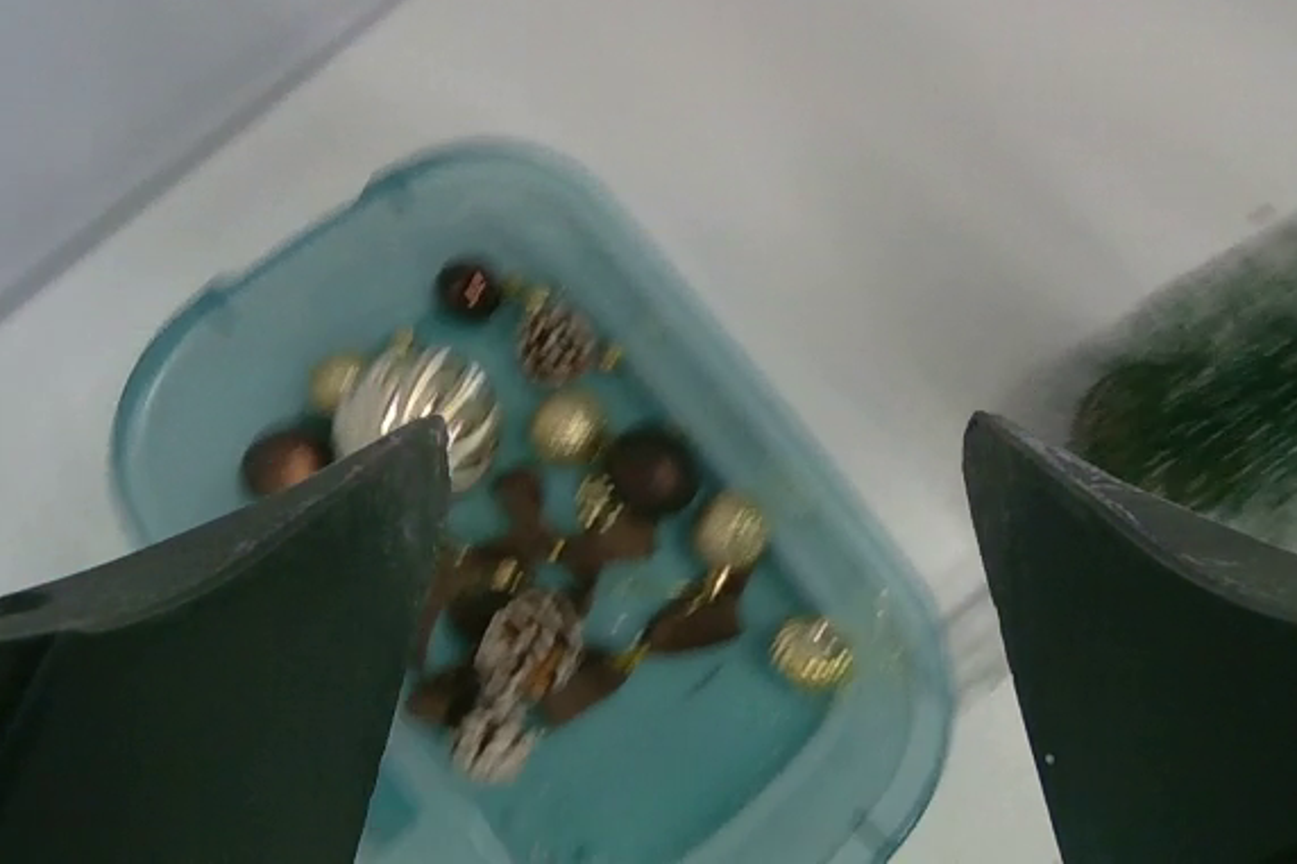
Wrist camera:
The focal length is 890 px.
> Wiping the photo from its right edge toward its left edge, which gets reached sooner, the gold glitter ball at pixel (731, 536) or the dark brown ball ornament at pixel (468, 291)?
the gold glitter ball
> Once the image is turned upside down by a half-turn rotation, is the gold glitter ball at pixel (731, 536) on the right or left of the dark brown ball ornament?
left
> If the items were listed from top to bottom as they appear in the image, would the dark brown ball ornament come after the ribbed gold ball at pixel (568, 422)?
no
